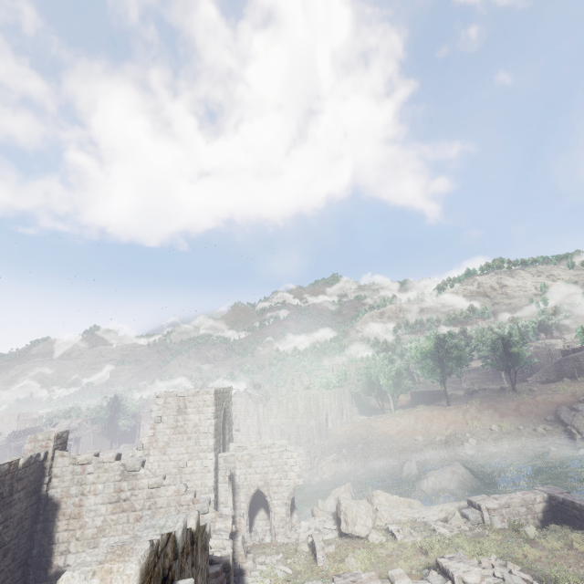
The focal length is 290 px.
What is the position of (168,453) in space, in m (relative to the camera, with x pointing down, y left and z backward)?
(11.17, 8.57, -20.25)

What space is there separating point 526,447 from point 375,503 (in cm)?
2652

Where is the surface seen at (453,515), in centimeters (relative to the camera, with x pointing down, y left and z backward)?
(1330, -966, -1741)

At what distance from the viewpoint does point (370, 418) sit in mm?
53344

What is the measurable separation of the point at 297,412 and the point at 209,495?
2896cm

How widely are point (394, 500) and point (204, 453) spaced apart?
15227 millimetres

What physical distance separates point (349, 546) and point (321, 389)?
50.4 meters

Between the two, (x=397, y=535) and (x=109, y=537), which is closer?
(x=109, y=537)

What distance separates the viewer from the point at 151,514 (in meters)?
15.0

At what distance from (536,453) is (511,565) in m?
30.3

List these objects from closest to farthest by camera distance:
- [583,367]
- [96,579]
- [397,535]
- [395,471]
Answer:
[96,579] → [397,535] → [395,471] → [583,367]

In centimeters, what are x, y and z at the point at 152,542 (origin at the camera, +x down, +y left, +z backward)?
(305, 169, -356)

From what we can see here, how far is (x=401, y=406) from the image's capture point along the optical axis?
210 ft

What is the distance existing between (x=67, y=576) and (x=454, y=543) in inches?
727

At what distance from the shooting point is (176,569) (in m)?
4.83

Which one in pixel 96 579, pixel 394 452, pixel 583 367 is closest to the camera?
pixel 96 579

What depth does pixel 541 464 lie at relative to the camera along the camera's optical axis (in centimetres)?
3291

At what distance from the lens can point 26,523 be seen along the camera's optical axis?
45.1 feet

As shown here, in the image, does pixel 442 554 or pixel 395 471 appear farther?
pixel 395 471

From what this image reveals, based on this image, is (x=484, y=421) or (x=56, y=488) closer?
(x=56, y=488)

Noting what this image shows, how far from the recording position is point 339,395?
56.0 m

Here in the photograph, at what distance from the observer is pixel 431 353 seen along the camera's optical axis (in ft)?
163

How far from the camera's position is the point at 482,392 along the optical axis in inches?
2126
